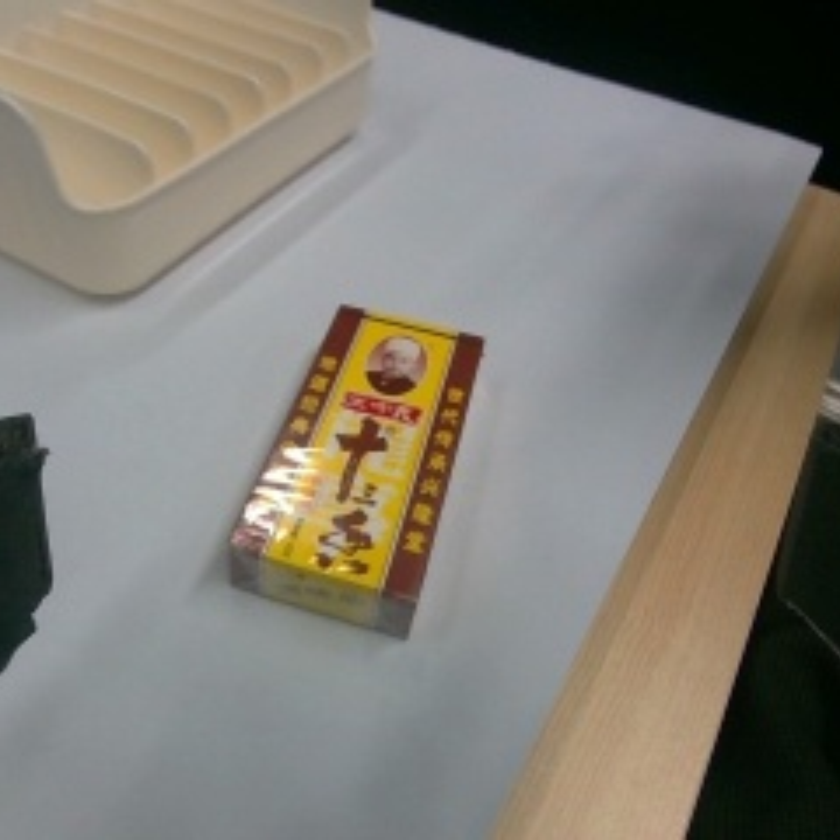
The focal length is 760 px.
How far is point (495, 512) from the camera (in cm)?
26.6
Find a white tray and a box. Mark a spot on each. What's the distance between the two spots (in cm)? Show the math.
White tray: pixel (103, 120), depth ≈ 33.1 cm
Box: pixel (341, 516), depth ≈ 23.2 cm
Offset across the image ≈ 19.2 cm
Depth offset = 33.1 − 23.2 = 9.9 cm
Total distance = √(offset across the image² + depth offset²) = √(19.2² + 9.9²) = 21.6 cm
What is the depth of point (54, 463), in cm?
26.8
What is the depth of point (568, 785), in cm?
21.8
